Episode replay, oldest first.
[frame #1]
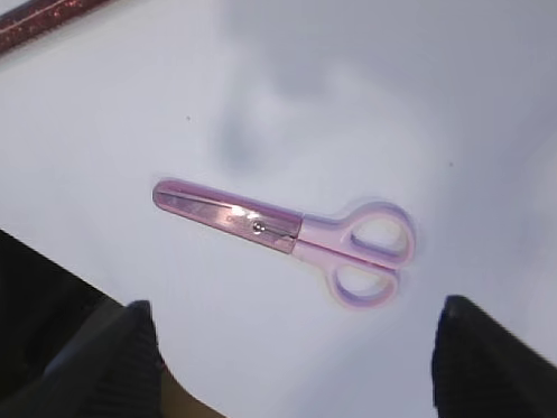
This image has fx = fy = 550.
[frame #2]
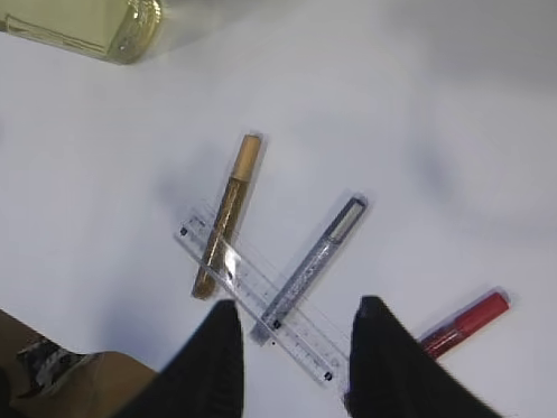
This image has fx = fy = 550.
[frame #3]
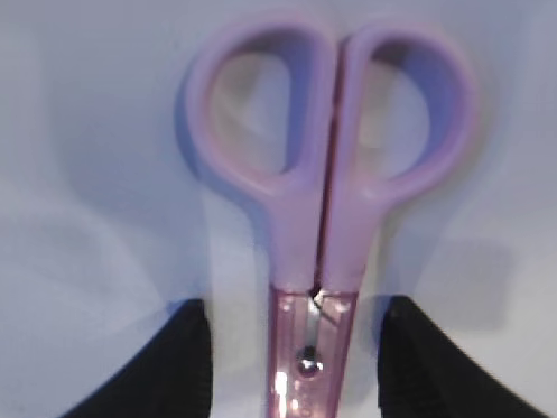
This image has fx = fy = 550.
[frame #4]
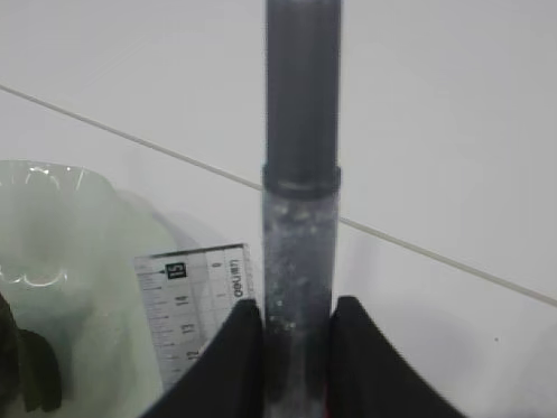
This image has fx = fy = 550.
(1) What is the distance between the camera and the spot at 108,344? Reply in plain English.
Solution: 30.2 cm from the camera.
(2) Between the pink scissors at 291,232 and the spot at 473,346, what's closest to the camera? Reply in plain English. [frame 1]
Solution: Looks like the spot at 473,346.
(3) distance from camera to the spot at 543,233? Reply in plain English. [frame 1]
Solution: About 24.8 cm.
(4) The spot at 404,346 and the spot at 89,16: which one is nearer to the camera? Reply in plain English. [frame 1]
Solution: The spot at 89,16.
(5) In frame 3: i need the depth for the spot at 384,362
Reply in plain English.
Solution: It's 11.4 cm away.
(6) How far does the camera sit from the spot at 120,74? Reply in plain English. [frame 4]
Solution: Maybe 48.6 cm.
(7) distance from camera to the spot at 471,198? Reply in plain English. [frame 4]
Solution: Around 35.7 cm.
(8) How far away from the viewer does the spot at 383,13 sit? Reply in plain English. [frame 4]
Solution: Looks like 52.8 cm.
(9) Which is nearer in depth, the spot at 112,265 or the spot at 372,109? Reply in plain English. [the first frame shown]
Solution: Going with the spot at 372,109.
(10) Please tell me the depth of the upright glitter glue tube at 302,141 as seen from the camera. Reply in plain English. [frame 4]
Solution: That's 9.0 cm.
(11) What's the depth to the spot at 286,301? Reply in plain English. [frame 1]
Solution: 27.1 cm.
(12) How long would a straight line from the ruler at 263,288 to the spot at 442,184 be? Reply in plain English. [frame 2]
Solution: approx 15.0 cm
